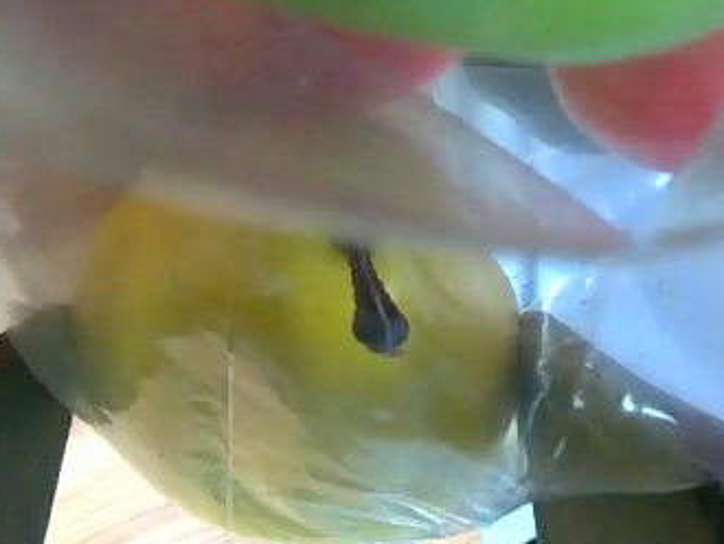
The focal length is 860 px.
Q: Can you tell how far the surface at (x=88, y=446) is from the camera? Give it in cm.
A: 18.8 cm
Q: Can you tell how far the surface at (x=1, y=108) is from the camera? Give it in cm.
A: 14.4 cm
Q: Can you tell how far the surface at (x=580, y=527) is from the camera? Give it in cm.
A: 11.2 cm
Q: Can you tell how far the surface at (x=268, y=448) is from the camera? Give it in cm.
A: 11.3 cm
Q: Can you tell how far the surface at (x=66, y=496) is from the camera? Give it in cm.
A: 19.2 cm
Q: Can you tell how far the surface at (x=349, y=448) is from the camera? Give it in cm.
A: 11.1 cm
